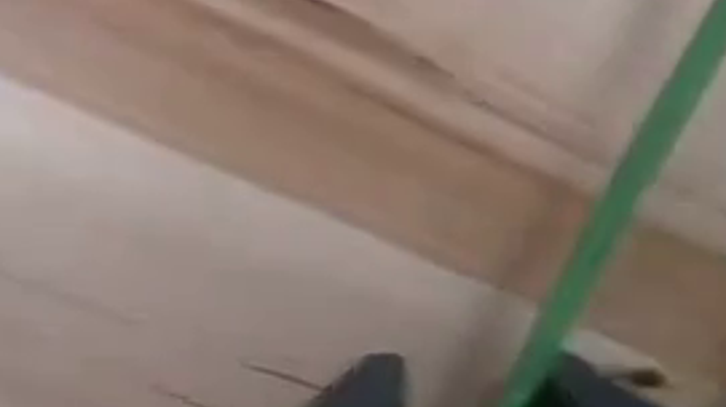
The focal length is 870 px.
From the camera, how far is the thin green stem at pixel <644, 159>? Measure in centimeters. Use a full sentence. The photo places the thin green stem at pixel <644, 159> at a depth of 11.3 cm.
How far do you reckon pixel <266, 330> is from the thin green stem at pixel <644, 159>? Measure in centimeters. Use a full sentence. distance from pixel <266, 330> to the thin green stem at pixel <644, 159> is roughly 5.4 cm
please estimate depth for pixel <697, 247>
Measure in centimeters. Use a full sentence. Looking through the camera, pixel <697, 247> is about 11.6 cm away.
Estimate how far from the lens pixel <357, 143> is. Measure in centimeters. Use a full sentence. The estimated depth of pixel <357, 143> from the camera is 11.0 cm.
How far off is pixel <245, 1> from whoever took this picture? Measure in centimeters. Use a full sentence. The camera is separated from pixel <245, 1> by 10.6 cm.
